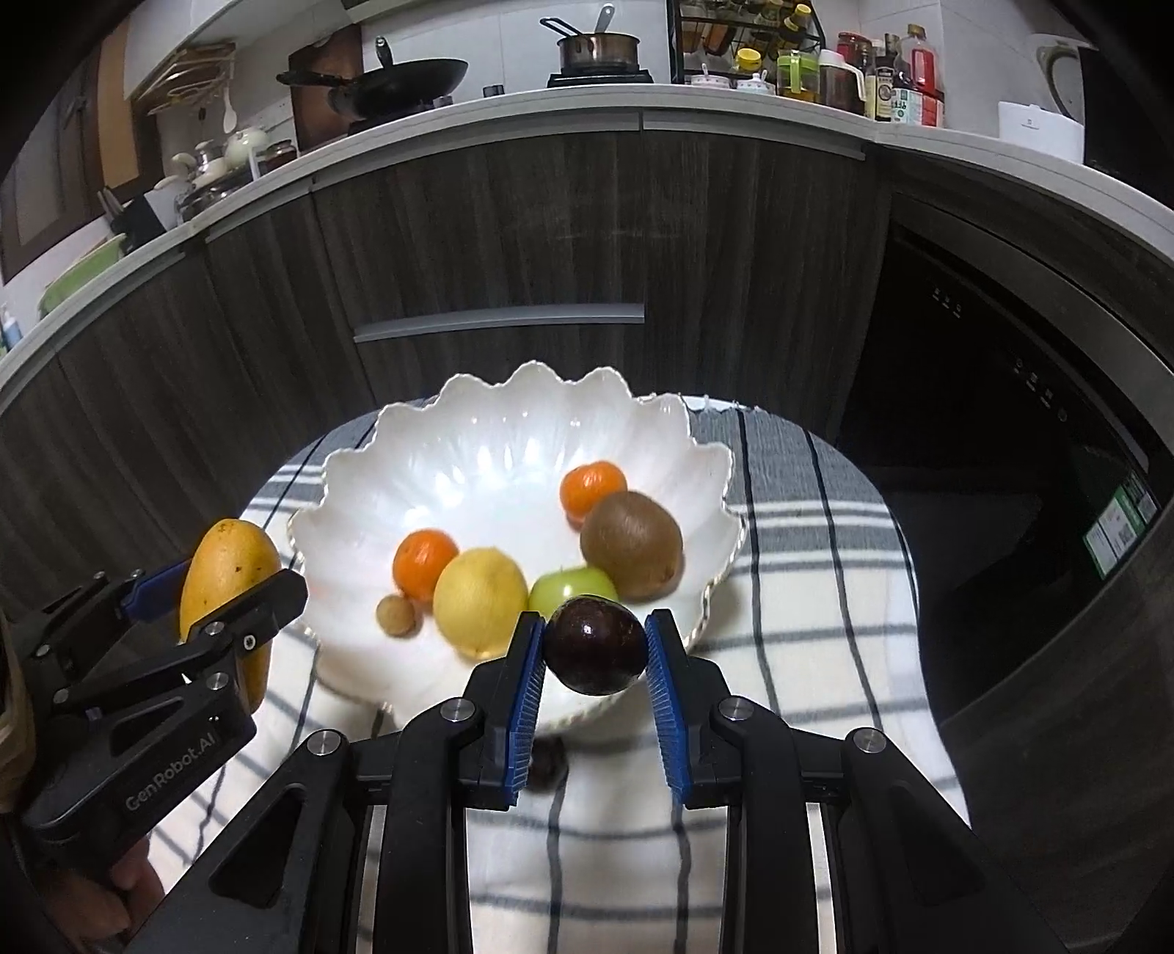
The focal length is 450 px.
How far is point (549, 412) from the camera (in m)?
0.352
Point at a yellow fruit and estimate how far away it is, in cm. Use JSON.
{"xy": [481, 602], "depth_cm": 22.1}
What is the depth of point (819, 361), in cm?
74.3
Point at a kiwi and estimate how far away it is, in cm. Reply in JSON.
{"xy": [632, 544], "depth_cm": 24.3}
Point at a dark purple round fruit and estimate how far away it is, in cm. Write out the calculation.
Pixel: (595, 646)
Edges: (557, 678), (632, 614)
Apparent size = √((632 − 557)² + (678 − 614)²) = 99 px
True size ≈ 2.5 cm
Depth = focal length × true size ÷ apparent size = 450 × 2.5 ÷ 99 = 11.4 cm
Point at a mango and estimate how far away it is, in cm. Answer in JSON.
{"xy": [228, 580], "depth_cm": 12.0}
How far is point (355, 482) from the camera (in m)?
0.302
